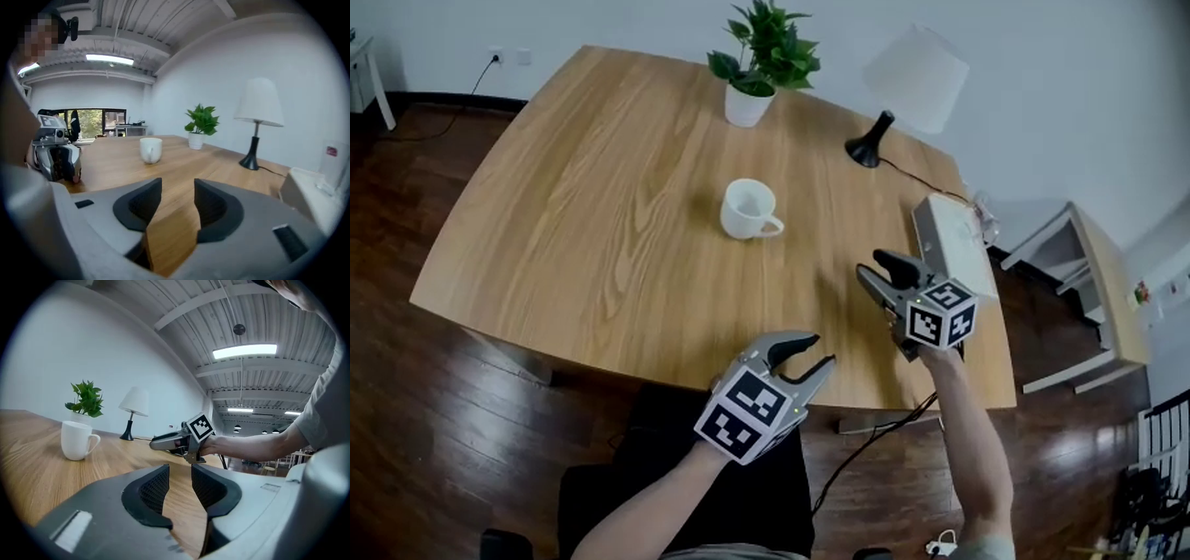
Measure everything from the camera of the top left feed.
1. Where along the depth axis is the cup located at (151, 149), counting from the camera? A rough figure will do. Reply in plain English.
Its depth is about 26 cm.
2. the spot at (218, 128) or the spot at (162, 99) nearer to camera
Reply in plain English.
The spot at (218, 128) is closest.
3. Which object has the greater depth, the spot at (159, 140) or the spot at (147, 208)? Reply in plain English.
My answer is the spot at (159, 140).
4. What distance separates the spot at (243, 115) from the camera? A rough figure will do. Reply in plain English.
It's roughly 24 cm from the lens.
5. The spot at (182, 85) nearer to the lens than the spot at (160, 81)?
yes
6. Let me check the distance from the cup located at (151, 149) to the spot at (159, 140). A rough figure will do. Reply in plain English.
Best guess: 7 cm.
